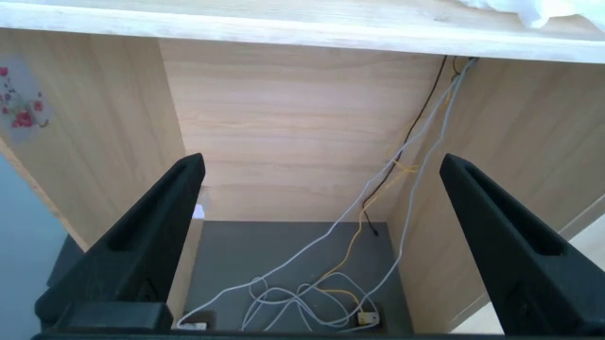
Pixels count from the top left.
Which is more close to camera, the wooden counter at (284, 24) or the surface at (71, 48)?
the wooden counter at (284, 24)
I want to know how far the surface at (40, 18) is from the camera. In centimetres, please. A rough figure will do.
22 centimetres
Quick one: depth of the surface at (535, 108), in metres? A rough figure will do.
0.55 metres
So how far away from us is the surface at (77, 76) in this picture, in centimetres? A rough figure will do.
45 centimetres
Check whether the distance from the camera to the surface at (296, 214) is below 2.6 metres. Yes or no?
yes
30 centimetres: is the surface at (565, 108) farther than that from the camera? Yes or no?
yes
